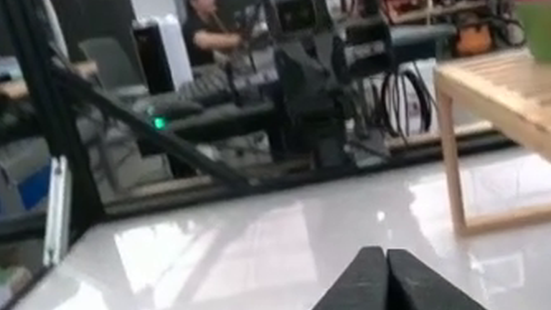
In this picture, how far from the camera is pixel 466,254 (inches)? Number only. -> 20.0
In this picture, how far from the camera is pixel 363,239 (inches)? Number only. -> 23.7
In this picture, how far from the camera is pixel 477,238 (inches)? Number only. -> 21.2
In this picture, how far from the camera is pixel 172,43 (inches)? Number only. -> 99.9
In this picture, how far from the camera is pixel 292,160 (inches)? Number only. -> 34.3
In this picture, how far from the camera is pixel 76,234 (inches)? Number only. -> 33.5
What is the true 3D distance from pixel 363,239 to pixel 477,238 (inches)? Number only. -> 5.1
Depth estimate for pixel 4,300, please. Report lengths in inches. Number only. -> 26.0
